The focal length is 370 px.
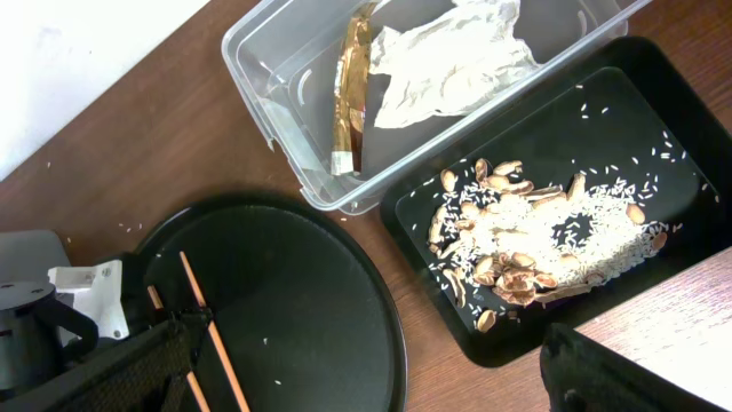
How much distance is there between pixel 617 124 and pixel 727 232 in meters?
0.127

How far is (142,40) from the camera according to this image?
1.493ft

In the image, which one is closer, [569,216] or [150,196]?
[569,216]

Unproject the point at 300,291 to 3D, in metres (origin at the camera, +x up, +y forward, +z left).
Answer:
(-0.094, 0.406, 0.068)

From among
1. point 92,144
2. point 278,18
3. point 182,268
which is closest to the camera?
point 278,18

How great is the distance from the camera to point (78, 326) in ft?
0.890

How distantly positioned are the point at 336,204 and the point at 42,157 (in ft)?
1.575

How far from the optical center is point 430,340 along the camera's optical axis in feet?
1.233

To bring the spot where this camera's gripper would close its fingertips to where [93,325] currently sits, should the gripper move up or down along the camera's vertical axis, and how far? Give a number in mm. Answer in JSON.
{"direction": "down", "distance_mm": 59}

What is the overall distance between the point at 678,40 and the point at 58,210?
736 millimetres

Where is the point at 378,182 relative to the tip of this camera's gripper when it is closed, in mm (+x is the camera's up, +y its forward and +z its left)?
(52, 193, -12)

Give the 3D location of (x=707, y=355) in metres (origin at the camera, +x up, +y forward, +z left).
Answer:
(-0.130, 0.319, -0.298)

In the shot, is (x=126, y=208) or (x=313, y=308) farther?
(x=126, y=208)

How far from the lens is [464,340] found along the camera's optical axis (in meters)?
0.355

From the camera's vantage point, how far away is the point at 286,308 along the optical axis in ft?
1.342

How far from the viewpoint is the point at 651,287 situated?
0.317 m

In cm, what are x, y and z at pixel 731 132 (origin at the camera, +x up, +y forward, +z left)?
(6.3, 32.0, -32.0)

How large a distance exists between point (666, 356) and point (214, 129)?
51.6cm

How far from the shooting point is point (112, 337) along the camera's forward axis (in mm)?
316

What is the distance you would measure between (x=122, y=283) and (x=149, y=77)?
0.283 meters

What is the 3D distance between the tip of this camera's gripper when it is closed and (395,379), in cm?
31.6

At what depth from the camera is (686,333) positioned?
0.323 metres

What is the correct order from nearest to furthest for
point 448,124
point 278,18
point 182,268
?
point 278,18
point 448,124
point 182,268

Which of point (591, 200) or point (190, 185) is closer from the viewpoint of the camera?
point (591, 200)

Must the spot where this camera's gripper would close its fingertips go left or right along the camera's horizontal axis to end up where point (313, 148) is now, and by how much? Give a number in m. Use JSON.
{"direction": "left", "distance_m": 0.050}

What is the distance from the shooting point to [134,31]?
1.440ft

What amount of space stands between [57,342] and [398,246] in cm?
27.8
